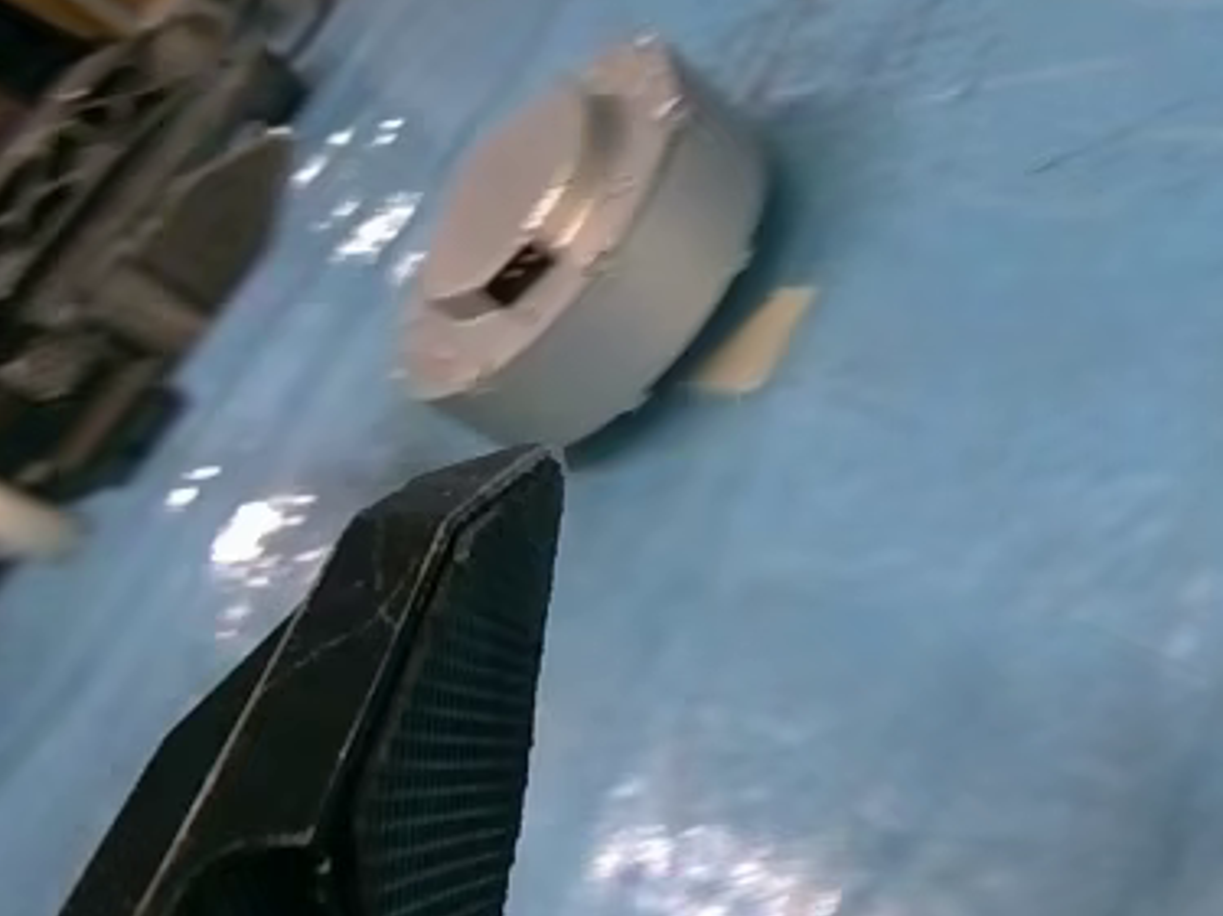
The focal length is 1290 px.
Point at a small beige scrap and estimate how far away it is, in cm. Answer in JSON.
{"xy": [754, 340], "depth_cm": 26.0}
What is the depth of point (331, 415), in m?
0.425
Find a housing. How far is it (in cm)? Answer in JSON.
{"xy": [575, 246], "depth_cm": 26.0}
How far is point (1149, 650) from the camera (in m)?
0.160
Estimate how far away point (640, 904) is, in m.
0.200
